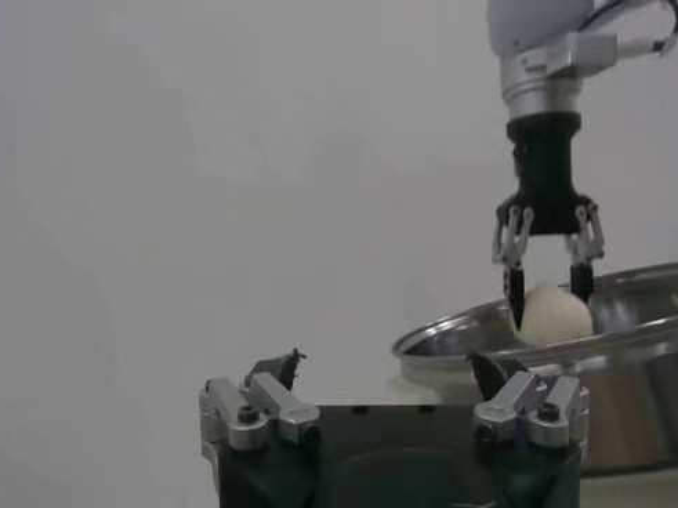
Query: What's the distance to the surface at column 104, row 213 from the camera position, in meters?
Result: 0.564 meters.
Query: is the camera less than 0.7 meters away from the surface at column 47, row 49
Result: Yes.
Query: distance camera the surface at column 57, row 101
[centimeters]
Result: 55.6 centimeters.
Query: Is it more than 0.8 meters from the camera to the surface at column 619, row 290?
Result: No.
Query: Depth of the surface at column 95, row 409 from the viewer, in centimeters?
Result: 56.1 centimeters.
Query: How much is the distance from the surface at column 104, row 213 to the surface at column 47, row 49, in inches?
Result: 8.0 inches.
